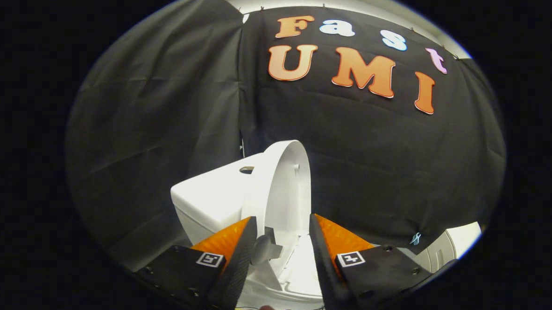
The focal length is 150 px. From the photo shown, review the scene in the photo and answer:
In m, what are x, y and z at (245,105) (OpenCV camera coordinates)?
(-0.246, -0.453, 1.138)

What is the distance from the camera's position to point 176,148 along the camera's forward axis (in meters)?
0.815

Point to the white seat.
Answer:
[300, 275]

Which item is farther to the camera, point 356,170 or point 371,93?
point 356,170

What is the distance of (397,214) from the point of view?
0.783 metres

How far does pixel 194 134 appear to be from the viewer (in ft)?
2.984

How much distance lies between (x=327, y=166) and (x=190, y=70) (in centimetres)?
118.3

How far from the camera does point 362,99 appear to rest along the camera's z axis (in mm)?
763

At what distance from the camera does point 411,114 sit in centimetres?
62.9

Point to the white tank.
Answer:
(211, 201)

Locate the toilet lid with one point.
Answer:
(283, 189)

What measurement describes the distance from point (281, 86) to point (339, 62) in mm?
455

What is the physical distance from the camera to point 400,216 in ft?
2.528

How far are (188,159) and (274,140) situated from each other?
634 millimetres

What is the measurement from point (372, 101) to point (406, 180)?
0.641 metres

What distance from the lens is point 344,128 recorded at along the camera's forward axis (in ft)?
2.845

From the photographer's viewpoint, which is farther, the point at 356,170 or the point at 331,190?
the point at 331,190

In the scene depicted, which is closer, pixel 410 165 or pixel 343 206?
pixel 410 165

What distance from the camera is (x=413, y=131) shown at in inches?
25.62

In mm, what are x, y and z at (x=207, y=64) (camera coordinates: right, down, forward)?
(-497, -733, 810)
